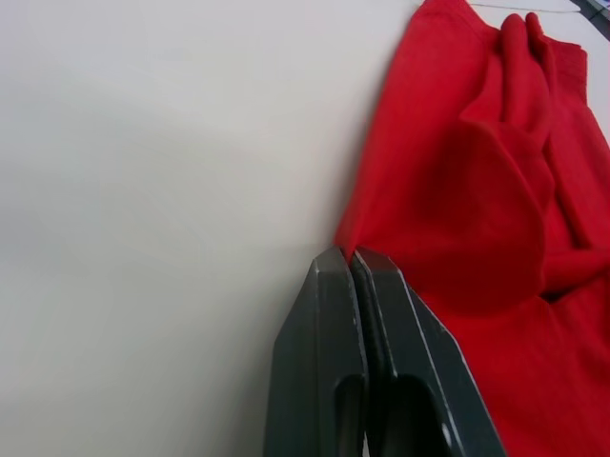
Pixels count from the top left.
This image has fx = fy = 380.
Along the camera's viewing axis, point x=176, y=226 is 4 in out.
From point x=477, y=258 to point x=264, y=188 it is 2 in.
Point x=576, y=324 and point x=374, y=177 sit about 3 in from each other.
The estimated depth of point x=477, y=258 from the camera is 4 in.
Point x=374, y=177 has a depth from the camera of 4 in.
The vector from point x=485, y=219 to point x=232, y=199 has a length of 3 in.
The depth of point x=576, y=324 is 4 in.
